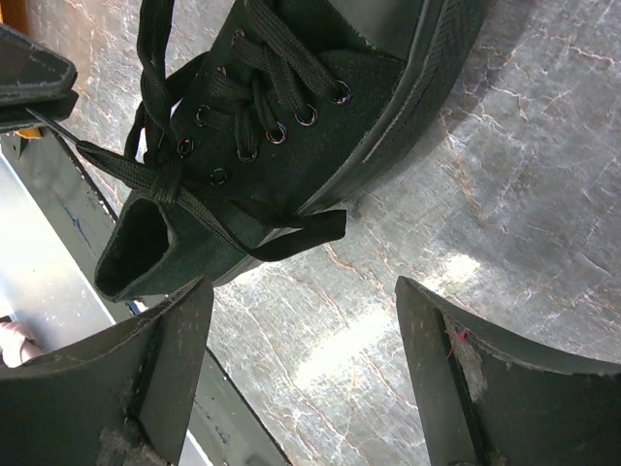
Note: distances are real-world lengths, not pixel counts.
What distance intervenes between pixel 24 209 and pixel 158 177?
42.4cm

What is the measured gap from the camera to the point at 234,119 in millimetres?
149

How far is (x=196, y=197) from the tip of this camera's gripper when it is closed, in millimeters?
56

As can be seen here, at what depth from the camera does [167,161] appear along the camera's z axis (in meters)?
0.156

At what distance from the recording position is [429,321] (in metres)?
0.109

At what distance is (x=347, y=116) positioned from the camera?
0.136 meters

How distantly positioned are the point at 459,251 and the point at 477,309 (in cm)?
2.8

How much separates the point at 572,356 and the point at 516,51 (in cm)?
10.6

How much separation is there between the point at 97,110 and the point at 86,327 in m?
0.285

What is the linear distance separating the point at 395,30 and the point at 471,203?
76 mm

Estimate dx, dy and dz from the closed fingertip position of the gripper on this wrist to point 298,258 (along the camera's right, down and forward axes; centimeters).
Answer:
(-0.4, -0.6, 7.4)

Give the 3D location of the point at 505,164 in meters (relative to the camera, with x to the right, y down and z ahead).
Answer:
(0.075, -0.026, 0.144)

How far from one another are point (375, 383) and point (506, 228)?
11.9 centimetres

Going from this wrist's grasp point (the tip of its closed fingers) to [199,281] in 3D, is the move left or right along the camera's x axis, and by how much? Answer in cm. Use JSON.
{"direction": "left", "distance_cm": 3.8}

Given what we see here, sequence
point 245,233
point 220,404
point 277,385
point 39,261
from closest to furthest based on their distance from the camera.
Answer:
point 245,233
point 277,385
point 220,404
point 39,261

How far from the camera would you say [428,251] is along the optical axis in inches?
6.82

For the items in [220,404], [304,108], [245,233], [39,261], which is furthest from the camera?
[39,261]

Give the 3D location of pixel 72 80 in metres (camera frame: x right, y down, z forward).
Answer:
(-0.083, -0.054, 0.131)

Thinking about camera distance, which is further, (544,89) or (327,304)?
(327,304)

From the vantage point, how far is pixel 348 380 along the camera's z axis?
0.754ft

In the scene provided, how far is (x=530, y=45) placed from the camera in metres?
0.128

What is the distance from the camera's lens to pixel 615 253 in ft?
0.433

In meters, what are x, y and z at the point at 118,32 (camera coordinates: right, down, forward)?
(-0.129, -0.136, 0.255)

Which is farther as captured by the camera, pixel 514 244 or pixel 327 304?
pixel 327 304

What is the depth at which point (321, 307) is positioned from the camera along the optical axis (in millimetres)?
224

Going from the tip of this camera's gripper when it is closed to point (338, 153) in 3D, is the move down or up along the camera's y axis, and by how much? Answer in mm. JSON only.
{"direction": "up", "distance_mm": 52}

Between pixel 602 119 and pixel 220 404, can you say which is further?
pixel 220 404
